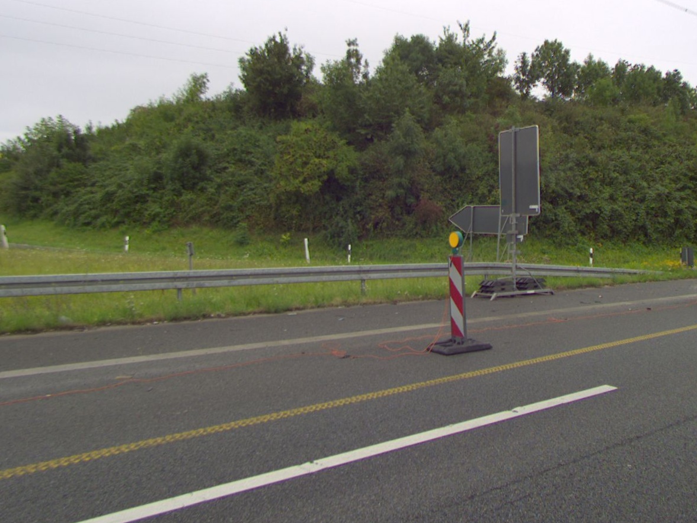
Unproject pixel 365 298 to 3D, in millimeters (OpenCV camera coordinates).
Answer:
(382, 754, 12551)

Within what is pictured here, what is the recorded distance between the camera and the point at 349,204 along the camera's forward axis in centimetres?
3394

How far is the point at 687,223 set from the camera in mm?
35545

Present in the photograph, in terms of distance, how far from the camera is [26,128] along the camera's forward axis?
52707 mm

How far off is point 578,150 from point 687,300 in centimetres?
2682

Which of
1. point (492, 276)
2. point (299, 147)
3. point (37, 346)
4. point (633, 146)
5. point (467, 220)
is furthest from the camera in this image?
point (633, 146)

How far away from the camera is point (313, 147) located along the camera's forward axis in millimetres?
33665

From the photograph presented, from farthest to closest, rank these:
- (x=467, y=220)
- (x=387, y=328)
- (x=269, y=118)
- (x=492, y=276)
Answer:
1. (x=269, y=118)
2. (x=467, y=220)
3. (x=492, y=276)
4. (x=387, y=328)

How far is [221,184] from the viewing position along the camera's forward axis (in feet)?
123

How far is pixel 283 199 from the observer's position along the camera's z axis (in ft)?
111

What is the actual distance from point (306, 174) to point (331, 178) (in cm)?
367

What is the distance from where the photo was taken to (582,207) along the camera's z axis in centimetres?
3396

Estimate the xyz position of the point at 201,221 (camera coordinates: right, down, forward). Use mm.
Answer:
(-8663, -2322, 35761)

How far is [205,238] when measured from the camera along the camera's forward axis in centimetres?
3449

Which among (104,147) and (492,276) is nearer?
(492,276)

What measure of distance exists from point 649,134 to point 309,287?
4095cm

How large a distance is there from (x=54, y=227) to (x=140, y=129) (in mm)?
13386

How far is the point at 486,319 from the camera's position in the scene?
9887 millimetres

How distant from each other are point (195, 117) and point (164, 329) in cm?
3989

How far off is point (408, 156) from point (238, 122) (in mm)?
17426

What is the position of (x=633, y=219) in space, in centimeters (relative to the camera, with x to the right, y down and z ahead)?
(1714, -242, 3396)

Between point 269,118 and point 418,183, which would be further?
point 269,118
